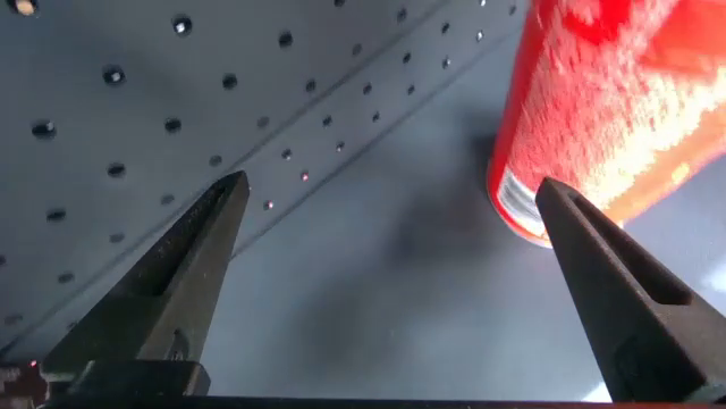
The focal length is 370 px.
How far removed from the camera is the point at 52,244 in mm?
144

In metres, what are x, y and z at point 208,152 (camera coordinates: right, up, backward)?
(-0.065, 0.024, -0.157)

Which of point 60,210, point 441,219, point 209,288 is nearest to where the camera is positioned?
point 209,288

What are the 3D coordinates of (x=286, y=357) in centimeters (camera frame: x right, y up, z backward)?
(-3.6, -7.0, -17.9)

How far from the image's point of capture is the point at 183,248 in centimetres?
9.3

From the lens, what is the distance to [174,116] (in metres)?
0.14

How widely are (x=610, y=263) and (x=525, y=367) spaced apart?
8.9 cm

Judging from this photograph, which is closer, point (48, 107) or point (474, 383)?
point (48, 107)

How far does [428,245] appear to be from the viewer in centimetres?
18.3

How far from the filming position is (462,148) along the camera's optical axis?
0.20 meters

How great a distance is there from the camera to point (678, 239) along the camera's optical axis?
160 mm

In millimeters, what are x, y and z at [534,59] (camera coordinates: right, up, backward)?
(54, 47, -116)

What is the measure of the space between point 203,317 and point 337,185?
0.12 meters

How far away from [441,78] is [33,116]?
179 millimetres

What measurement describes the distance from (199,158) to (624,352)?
6.13 inches

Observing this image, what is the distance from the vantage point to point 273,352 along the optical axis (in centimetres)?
18.1

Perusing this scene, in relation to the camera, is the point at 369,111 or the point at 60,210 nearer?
the point at 60,210

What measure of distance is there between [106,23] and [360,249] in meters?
0.13

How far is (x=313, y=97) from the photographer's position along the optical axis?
169 mm

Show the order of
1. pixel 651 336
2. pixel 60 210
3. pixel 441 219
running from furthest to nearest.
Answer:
pixel 441 219
pixel 60 210
pixel 651 336

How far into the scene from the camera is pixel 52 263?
0.491 ft

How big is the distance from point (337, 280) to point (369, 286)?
17mm

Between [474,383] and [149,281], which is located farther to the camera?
[474,383]
